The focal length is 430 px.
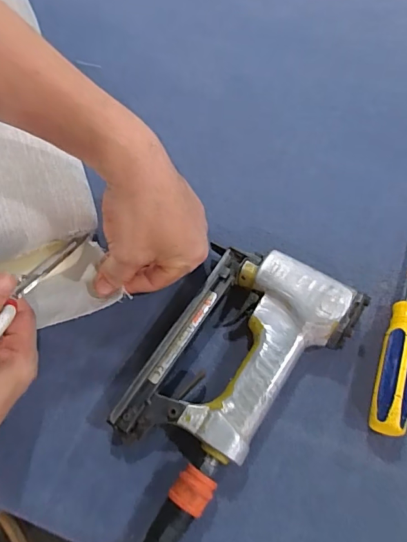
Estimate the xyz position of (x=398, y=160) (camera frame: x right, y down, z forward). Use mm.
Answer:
(206, -116, 453)

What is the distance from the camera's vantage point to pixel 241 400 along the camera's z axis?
31.8cm

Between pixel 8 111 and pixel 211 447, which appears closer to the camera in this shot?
pixel 8 111

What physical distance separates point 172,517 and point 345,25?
582mm

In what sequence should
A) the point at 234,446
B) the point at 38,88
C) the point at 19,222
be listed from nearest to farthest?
the point at 38,88 → the point at 234,446 → the point at 19,222

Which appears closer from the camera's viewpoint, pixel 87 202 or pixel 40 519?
pixel 40 519

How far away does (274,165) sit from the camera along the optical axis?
45.9 centimetres

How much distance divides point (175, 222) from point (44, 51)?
13.1 centimetres

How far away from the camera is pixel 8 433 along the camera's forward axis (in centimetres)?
34.1

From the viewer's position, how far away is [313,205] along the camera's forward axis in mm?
429

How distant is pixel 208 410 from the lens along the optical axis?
317 mm

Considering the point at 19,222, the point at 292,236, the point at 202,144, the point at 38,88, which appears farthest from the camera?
the point at 202,144

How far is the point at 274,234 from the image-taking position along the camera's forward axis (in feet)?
1.359

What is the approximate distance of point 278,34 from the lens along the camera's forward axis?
549 millimetres

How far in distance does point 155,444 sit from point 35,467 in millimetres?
94

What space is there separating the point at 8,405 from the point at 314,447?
0.229 m

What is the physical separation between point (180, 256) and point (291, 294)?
9.5 cm

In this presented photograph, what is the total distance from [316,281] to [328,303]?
2.3 centimetres

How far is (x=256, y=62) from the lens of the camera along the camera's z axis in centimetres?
52.9

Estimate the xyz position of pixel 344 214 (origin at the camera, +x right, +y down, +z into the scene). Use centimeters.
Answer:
(13.9, -5.5, 42.2)

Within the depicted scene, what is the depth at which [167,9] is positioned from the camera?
1.930 feet

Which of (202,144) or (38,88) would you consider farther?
(202,144)

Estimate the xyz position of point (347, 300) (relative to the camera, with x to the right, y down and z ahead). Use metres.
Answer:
(0.116, 0.024, 0.339)
